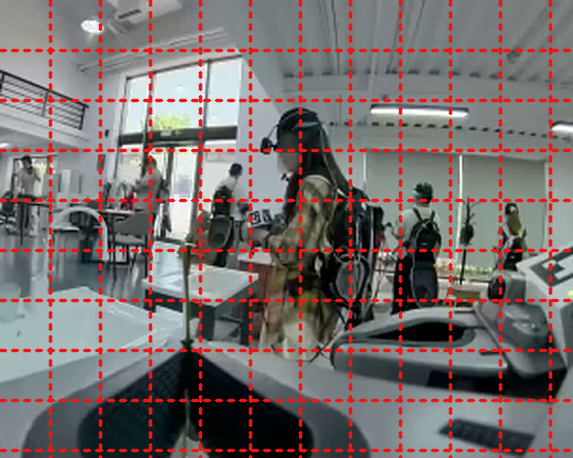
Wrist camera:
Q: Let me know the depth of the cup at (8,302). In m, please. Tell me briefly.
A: About 0.51 m from the camera.
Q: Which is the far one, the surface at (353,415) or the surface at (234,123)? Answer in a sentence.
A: The surface at (234,123), it's more distant.
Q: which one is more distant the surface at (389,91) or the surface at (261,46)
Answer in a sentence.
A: I'd go with the surface at (389,91).
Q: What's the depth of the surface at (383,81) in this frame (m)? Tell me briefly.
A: Around 3.03 m.
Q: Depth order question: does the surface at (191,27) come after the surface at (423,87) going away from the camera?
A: Yep
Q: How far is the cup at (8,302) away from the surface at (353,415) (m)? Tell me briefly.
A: approx 0.88 m
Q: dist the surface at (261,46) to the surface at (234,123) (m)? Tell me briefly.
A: Somewhere around 3.14 m.
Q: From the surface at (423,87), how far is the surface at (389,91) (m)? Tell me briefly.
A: 0.37 m
